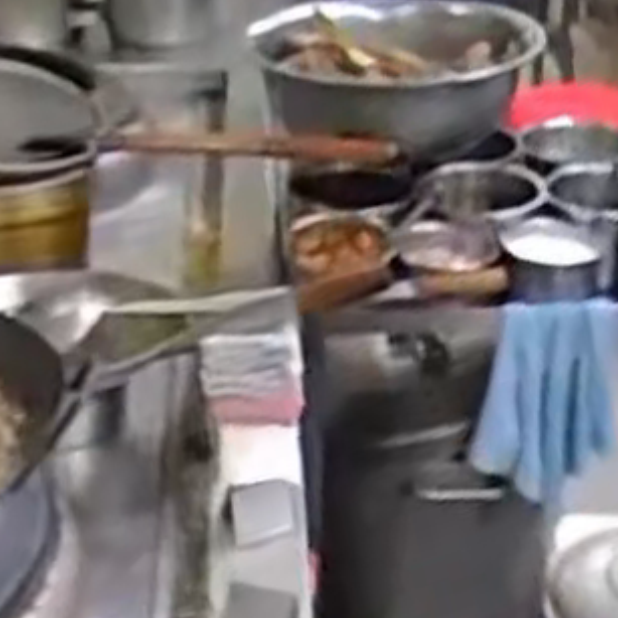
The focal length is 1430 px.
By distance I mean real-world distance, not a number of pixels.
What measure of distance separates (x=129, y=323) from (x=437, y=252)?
0.35 meters

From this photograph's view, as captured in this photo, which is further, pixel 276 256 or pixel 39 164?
pixel 276 256

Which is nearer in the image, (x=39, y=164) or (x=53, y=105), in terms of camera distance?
(x=39, y=164)

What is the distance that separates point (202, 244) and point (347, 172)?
33.1 cm

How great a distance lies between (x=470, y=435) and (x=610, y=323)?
214mm

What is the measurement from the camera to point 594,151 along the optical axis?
64.94 inches

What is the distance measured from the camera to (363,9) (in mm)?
1778

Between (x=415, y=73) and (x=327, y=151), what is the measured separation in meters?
0.15

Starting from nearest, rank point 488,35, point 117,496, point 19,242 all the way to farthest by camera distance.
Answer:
1. point 117,496
2. point 19,242
3. point 488,35

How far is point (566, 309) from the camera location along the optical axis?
1523mm

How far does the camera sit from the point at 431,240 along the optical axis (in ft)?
5.04

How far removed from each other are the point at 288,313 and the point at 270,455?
0.448 ft

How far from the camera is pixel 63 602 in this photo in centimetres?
110.8

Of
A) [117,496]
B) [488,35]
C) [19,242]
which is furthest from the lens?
[488,35]

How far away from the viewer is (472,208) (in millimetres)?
1599

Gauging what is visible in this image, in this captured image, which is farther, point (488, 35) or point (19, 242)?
point (488, 35)

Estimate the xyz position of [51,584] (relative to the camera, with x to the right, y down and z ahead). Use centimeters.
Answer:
(-19.4, 20.8, 110.4)

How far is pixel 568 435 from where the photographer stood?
5.158ft

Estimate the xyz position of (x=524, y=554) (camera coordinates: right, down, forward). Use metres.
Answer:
(0.268, 0.305, 1.781)

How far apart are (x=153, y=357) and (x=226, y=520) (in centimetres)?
18.5

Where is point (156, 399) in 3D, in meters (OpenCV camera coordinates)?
(-0.146, 0.086, 1.383)

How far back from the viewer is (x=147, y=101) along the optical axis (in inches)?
84.90

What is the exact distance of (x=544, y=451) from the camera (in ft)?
5.18
